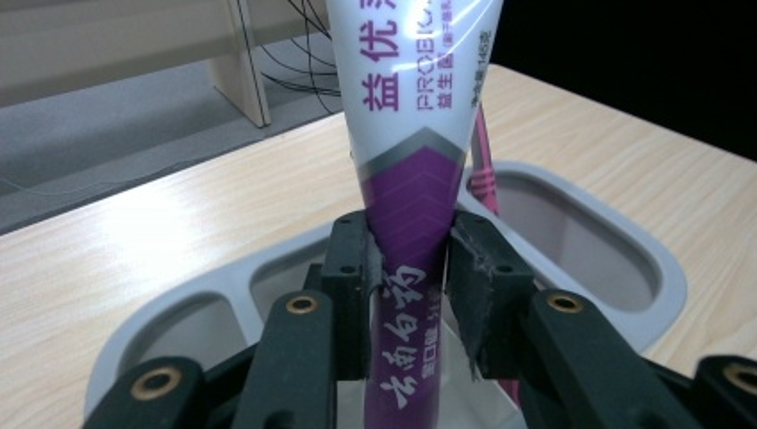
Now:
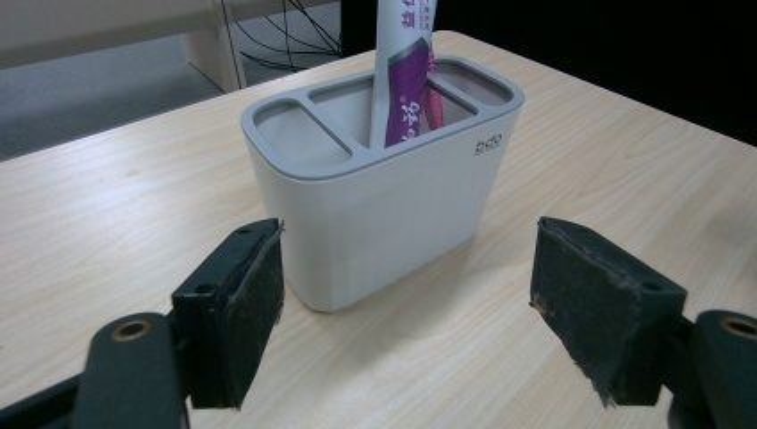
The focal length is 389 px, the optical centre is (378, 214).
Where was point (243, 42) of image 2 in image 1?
[267, 63]
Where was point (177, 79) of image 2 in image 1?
[200, 104]
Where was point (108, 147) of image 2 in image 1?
[45, 246]
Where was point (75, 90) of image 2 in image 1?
[102, 117]
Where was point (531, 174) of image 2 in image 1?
hidden
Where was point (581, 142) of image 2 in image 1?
[683, 231]
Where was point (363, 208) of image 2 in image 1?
out of view
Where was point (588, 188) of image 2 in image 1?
[711, 318]
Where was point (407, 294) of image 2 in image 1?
out of view
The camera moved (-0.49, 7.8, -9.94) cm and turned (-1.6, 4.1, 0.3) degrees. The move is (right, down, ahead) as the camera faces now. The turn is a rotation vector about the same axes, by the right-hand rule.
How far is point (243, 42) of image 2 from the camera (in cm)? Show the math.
Match in image 1: (267, 63)
Lens distortion: small
With the camera's turn undone = (267, 63) rotated by (1.6, -4.1, -0.3) degrees = (234, 47)
Parallax in x = 234 − 243 = -9 px, too small to triangulate
Depth by eye ≈ 196.8 cm
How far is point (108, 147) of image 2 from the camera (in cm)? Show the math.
Match in image 1: (45, 246)
Lens distortion: small
With the camera's turn undone = (45, 246) rotated by (1.6, -4.1, -0.3) degrees = (-6, 239)
Parallax in x = -6 − 108 = -114 px
Pixels from centre = -6 − 378 = -384 px
Depth = (focal length × move right − pixels from centre × move ahead) ÷ parallax = (389 × (-0.49) − (-384) × (-9.94)) ÷ (-114) = (-190.61 − 3816.96) ÷ (-114) = -4007.57 ÷ (-114) = 35.2 cm
